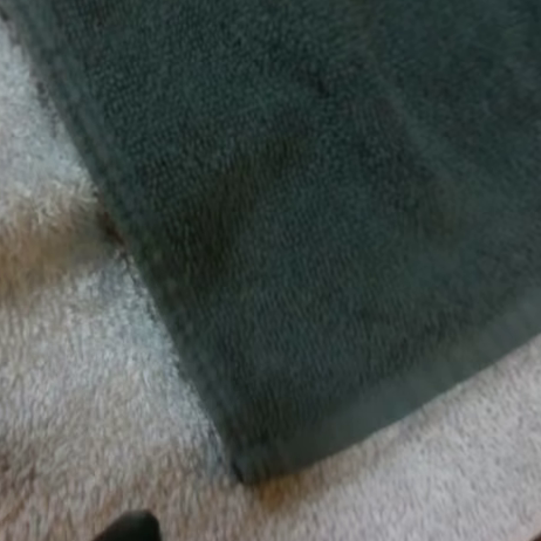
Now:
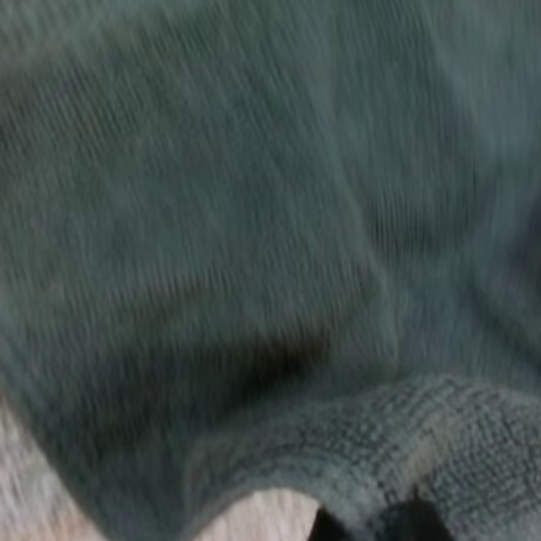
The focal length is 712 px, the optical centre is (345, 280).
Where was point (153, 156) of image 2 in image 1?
out of view
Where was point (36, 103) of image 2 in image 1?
out of view
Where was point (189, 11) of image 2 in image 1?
out of view
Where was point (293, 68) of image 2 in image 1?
out of view
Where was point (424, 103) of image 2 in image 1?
out of view
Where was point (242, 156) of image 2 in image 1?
out of view
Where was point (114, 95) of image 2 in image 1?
out of view
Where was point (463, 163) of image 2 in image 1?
out of view
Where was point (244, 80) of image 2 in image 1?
out of view
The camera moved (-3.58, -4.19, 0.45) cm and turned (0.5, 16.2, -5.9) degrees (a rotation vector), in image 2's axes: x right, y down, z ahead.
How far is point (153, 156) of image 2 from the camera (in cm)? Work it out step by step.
Same point in image 1: out of view, so can't triangulate
Depth by eye ≈ 11.9 cm
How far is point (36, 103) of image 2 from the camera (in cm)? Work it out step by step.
Same point in image 1: out of view, so can't triangulate
Depth by eye ≈ 11.2 cm
